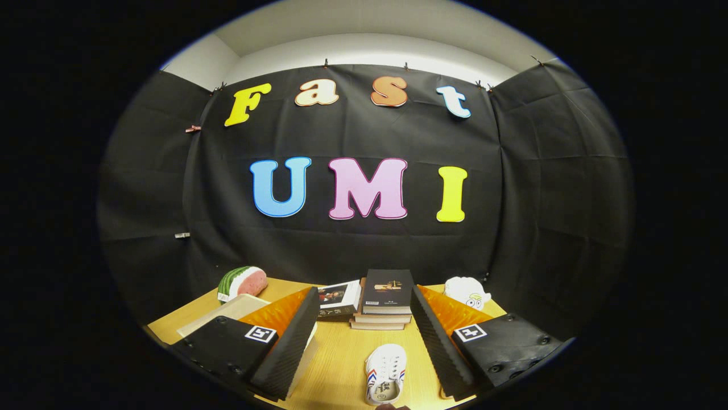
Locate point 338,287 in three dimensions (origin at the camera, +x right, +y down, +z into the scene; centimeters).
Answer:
(-10.8, 30.3, 60.1)

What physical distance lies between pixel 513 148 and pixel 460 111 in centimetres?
42.5

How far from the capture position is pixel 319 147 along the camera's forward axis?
33.90 inches

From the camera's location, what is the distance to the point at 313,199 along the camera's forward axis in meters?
0.88

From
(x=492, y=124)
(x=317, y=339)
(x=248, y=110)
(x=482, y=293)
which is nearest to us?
(x=317, y=339)

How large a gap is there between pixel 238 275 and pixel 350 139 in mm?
868

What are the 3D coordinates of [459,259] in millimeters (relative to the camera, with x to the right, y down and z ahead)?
(510, 306, 945)

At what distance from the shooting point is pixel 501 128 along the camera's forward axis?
890mm

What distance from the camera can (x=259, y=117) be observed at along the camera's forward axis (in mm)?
818

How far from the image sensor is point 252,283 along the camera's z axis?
593 mm

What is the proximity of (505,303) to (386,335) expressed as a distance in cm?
91.0

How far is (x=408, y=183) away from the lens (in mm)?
902

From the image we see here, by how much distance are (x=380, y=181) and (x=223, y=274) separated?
3.688 ft

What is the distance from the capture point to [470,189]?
0.93 meters

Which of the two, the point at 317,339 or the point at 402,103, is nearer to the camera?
the point at 317,339

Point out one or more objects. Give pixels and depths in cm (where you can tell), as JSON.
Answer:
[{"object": "watermelon-slice toy", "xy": [242, 282], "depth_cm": 53.6}, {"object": "white shoe", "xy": [385, 373]}, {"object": "wooden counter", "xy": [341, 359]}, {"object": "white plush toy", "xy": [468, 292], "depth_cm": 50.7}]

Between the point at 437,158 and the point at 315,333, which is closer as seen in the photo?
the point at 315,333

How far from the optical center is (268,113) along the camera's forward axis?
82.0 cm
